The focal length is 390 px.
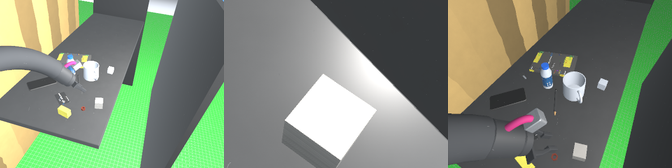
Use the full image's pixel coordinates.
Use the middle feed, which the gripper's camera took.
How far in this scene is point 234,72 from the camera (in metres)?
0.272

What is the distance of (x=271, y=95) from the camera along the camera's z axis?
269 mm

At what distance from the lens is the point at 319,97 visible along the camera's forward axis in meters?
0.231

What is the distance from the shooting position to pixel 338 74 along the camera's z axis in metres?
0.286

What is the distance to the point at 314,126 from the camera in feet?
0.727

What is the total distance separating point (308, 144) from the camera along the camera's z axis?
0.227 metres
